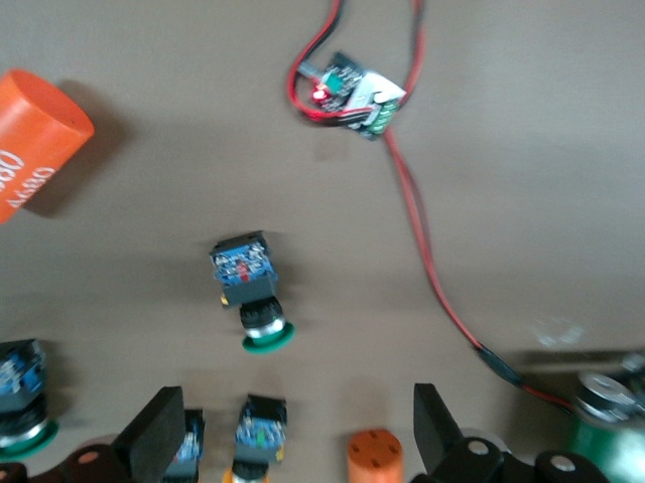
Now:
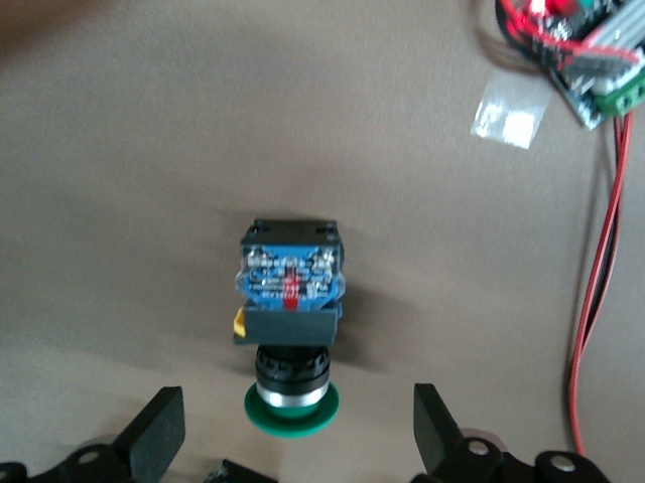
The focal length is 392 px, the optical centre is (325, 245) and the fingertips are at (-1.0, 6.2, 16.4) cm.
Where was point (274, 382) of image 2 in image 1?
[251, 324]
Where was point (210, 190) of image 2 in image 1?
[189, 234]
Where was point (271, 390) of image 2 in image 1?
[250, 328]
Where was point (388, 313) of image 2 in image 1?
[310, 273]
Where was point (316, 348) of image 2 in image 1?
[267, 298]
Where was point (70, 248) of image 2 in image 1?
[125, 286]
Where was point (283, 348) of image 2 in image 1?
[250, 303]
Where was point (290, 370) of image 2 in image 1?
[257, 315]
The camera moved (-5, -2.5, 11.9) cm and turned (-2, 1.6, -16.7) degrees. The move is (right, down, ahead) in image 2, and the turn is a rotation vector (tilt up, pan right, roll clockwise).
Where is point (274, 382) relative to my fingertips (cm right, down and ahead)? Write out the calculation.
In image 1: (251, 324)
Lens distortion: small
With the camera's turn undone = (251, 324) rotated by (2, -1.6, 16.7) degrees = (223, 284)
Parallax in y = 284 - 382 = -98 px
Pixels from centre = 284 - 245 = 39 px
Depth = (focal length * move down - pixels from centre * move ahead) / parallax = (392 * (-2.5) - 39 * 11.9) / (-98) = (-980 - 464.1) / (-98) = -1444.1 / (-98) = 14.7 cm
Right of the camera = (x - centre x) * depth / focal length = (274 - 325) * 14.7 / 392 = -1.9 cm
Down from the camera = (y - centre y) * depth / focal length = (382 - 245) * 14.7 / 392 = 5.1 cm
Offset = (right, down, depth) - fingertips = (-1.9, 5.1, 14.7) - (-1.0, 6.2, 16.4) = (-0.9, -1.1, -1.7) cm
Would closing now pinch that exact spot? maybe
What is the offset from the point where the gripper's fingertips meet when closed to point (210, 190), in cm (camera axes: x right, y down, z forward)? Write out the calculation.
In image 1: (189, 234)
Lens distortion: small
With the camera's turn undone = (189, 234) rotated by (2, -1.6, 16.7) degrees = (187, 180)
Parallax in x = 187 - 210 = -23 px
Pixels from centre = 187 - 325 = -138 px
Depth = (focal length * move right - pixels from centre * move ahead) / parallax = (392 * (-5) - (-138) * 11.9) / (-23) = (-1960 - (-1642.2)) / (-23) = -317.8 / (-23) = 13.8 cm
Right of the camera = (x - centre x) * depth / focal length = (210 - 325) * 13.8 / 392 = -4.0 cm
Down from the camera = (y - centre y) * depth / focal length = (190 - 245) * 13.8 / 392 = -1.9 cm
Offset = (right, down, depth) - fingertips = (-4.0, -1.9, 13.8) - (-1.0, 6.2, 16.4) = (-3.0, -8.1, -2.6) cm
Would closing now pinch that exact spot? no
